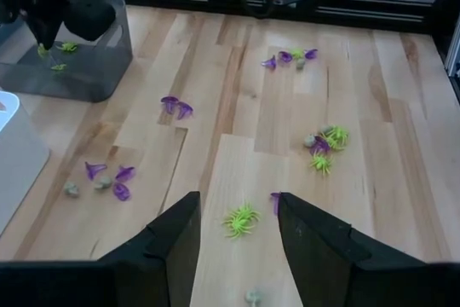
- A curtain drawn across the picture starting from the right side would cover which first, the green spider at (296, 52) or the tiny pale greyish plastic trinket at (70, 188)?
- The green spider.
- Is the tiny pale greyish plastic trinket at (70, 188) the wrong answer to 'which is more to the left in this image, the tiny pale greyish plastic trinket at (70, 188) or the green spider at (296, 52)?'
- No.
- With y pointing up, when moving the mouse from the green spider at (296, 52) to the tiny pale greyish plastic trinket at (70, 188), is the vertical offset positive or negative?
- Negative.
